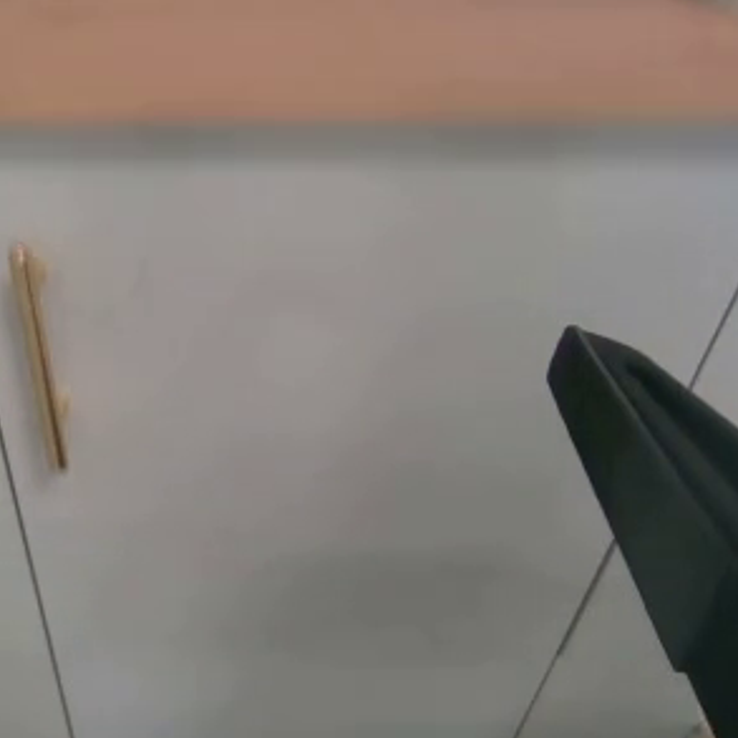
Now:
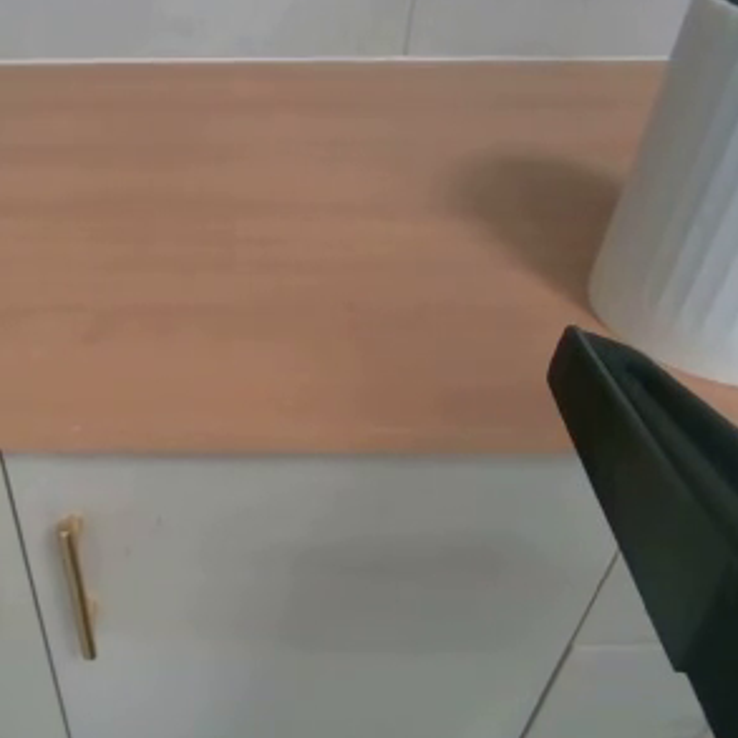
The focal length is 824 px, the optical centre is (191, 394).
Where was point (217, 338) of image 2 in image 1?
[219, 19]
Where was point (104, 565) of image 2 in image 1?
[76, 332]
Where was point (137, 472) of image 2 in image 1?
[114, 159]
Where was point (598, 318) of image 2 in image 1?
[704, 5]
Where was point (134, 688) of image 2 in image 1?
[120, 544]
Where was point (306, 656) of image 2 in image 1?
[330, 488]
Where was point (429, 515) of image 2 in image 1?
[495, 239]
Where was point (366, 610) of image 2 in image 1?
[407, 410]
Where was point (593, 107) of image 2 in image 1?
out of view
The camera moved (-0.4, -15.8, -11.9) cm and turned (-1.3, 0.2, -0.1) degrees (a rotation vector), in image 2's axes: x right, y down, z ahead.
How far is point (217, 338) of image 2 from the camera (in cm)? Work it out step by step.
Match in image 1: (219, 19)
Lens distortion: small
Without the rotation = (219, 19) rotated by (1.3, -0.2, 0.1) degrees = (217, -4)
Parallax in y = -4 − 338 = -342 px
Pixels from centre = -4 − 394 = -398 px
Depth = (focal length × move down − pixels from centre × move ahead) ÷ parallax = (824 × (-15.8) − (-398) × (-11.9)) ÷ (-342) = (-13019.2 − 4736.2) ÷ (-342) = -17755.4 ÷ (-342) = 51.9 cm
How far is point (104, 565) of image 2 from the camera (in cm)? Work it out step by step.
Match in image 1: (76, 332)
Lens distortion: small
Without the rotation = (76, 332) rotated by (1.3, -0.2, 0.1) degrees = (73, 313)
Parallax in y = 313 − 565 = -252 px
Pixels from centre = 313 − 394 = -81 px
Depth = (focal length × move down − pixels from centre × move ahead) ÷ parallax = (824 × (-15.8) − (-81) × (-11.9)) ÷ (-252) = (-13019.2 − 963.9) ÷ (-252) = -13983.1 ÷ (-252) = 55.5 cm
